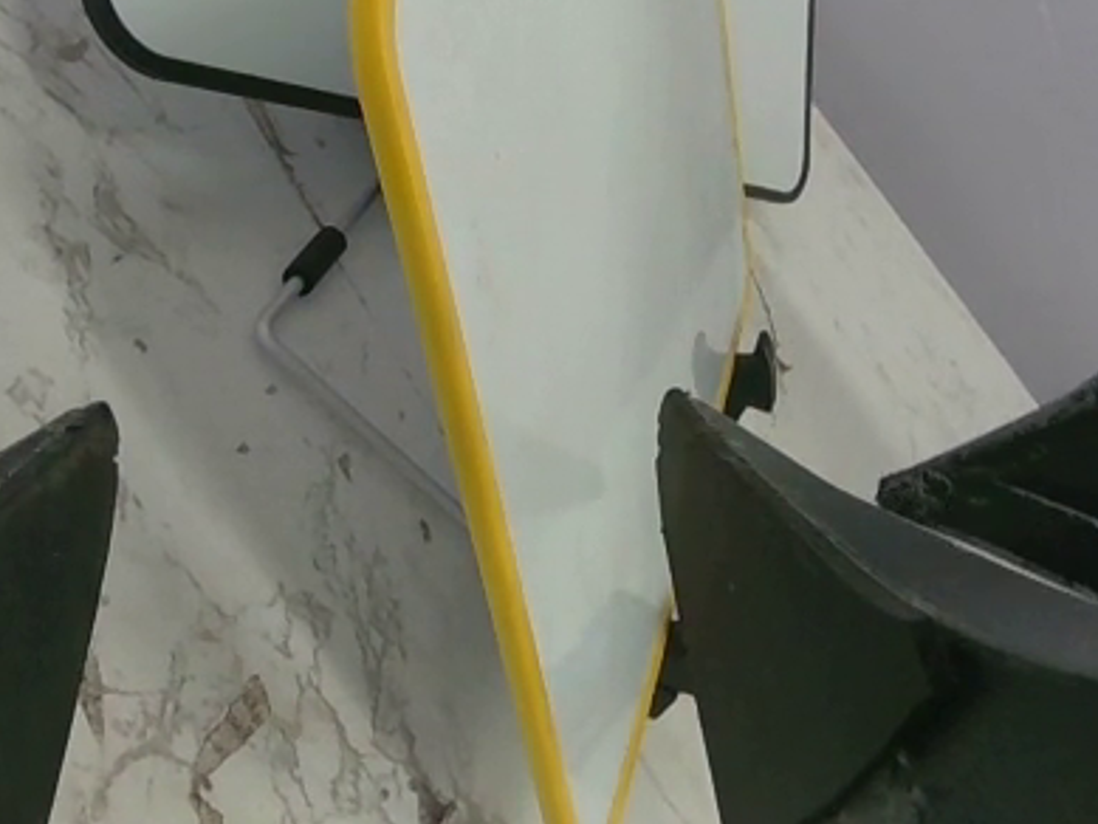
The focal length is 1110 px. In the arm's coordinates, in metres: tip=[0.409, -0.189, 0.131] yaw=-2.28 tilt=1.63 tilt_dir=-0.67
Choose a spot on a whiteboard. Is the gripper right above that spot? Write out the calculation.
Whiteboard: at (534, 12)
Where the gripper would land: (52, 733)
Offset right in the picture ≈ 0.028 m
Offset up in the picture ≈ 0.111 m
Picture right, in the arm's axes = (cos(yaw), sin(yaw)) = (cos(-2.28), sin(-2.28)) = (-0.651, -0.759)
Picture up, in the arm's axes = (-sin(yaw), cos(yaw)) = (0.759, -0.651)
Move = offset right × picture right + offset up × picture up = 0.028 × (-0.651, -0.759) + 0.111 × (0.759, -0.651) = (0.066, -0.094) m
Target = tip + move = (0.409, -0.189) + (0.066, -0.094) = (0.475, -0.283) m
Length of the move = √(0.066² + (-0.094)²) = 0.115 m
Lined up (within 0.02 m)? 0.115 ≥ 0.02, so no
